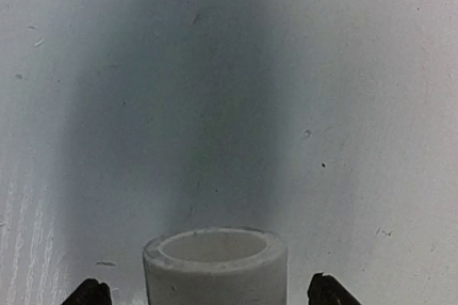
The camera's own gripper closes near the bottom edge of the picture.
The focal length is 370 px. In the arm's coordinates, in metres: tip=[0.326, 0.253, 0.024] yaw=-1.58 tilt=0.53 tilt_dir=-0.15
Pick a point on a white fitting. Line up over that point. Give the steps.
White fitting: at (216, 281)
Spot straight below the gripper: (215, 297)
Error right in the image ≈ -0.002 m
Error up in the image ≈ 0.016 m
Image right, in the arm's axes = (cos(yaw), sin(yaw)) = (cos(-1.58), sin(-1.58)) = (-0.009, -1.000)
Image up, in the arm's axes = (-sin(yaw), cos(yaw)) = (1.000, -0.009)
Move = error right × image right + error up × image up = -0.002 × (-0.009, -1.000) + 0.016 × (1.000, -0.009) = (0.016, 0.002) m
New position = tip + move = (0.326, 0.253) + (0.016, 0.002) = (0.342, 0.255) m
Length of the move = √(0.016² + 0.002²) = 0.016 m
Lined up before the move (within 0.02 m)? 0.016 < 0.02, so yes
